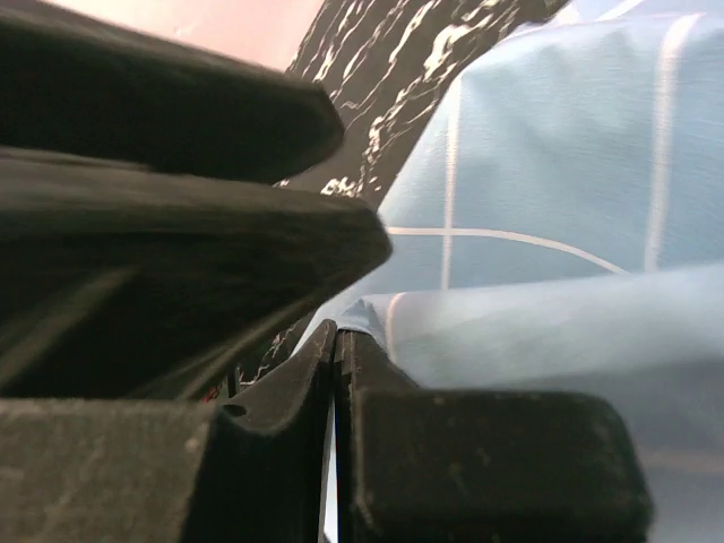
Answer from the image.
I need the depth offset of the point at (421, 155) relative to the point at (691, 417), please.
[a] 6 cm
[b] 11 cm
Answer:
[a] 6 cm
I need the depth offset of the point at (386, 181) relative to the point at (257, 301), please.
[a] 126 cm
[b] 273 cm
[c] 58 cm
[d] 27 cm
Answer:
[d] 27 cm
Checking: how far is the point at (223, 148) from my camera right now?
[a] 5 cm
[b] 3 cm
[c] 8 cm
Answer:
[c] 8 cm
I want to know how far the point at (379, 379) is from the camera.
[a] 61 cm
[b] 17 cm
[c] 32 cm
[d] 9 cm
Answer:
[d] 9 cm
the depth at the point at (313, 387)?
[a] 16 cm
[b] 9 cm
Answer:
[b] 9 cm
